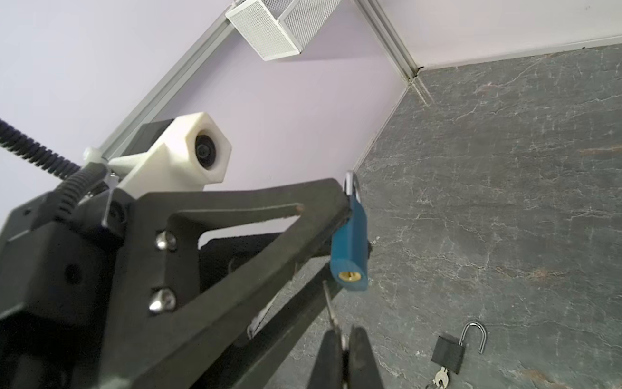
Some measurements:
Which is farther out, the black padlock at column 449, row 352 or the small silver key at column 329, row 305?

black padlock

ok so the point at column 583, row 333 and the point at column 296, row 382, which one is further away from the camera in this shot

point at column 583, row 333

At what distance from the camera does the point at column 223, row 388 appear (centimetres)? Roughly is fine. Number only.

12

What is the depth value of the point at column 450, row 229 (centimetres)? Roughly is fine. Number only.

47

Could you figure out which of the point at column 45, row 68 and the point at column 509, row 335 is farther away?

point at column 45, row 68

